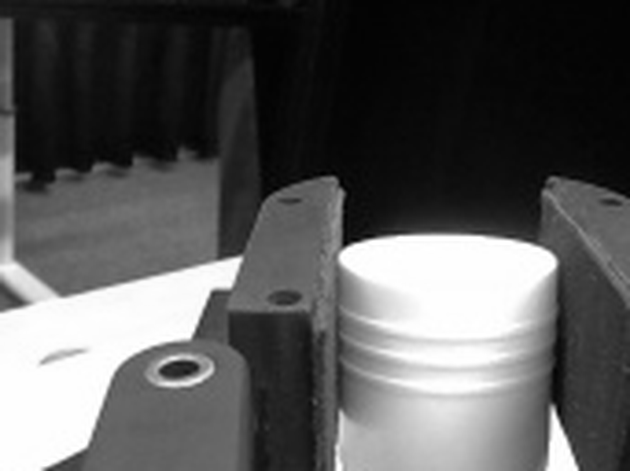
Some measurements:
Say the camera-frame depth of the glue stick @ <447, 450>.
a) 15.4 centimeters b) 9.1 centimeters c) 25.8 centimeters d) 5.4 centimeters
b
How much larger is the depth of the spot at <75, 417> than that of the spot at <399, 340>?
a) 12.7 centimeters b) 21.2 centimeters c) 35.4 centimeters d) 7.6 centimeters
c
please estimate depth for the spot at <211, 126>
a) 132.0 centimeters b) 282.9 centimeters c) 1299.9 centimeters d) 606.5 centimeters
b
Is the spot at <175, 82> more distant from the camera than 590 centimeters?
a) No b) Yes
a
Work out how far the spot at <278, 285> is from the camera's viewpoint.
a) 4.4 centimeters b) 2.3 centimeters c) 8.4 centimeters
c
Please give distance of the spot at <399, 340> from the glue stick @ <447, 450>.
1.4 centimeters
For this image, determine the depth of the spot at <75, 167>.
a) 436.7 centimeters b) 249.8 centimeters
b
